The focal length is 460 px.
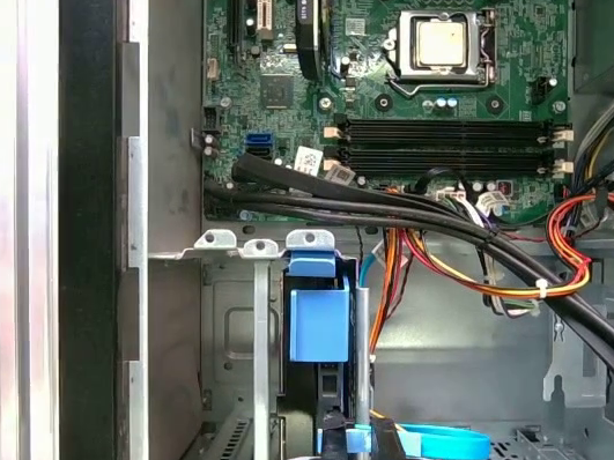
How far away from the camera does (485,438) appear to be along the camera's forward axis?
16.3 cm

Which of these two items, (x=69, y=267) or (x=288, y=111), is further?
(x=288, y=111)

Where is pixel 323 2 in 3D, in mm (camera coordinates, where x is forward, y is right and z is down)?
(244, 9, -119)

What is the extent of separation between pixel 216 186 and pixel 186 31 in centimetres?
9.1

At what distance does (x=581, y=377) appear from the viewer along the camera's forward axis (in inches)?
9.91

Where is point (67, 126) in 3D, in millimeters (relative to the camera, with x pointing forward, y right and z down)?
(152, -77, -33)

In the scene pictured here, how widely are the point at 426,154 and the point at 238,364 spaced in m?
0.190

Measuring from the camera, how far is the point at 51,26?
1.110ft

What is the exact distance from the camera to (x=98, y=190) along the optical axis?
0.495 feet

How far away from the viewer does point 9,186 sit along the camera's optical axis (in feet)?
1.092

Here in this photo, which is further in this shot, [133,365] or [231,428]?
[231,428]

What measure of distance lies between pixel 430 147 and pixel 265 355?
0.636 feet

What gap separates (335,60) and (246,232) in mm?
130

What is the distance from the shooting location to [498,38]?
30.6 cm

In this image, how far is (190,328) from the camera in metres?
0.289

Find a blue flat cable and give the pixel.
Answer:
(436, 443)

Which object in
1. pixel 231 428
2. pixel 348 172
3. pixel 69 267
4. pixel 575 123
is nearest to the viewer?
pixel 69 267

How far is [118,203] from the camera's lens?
0.153m
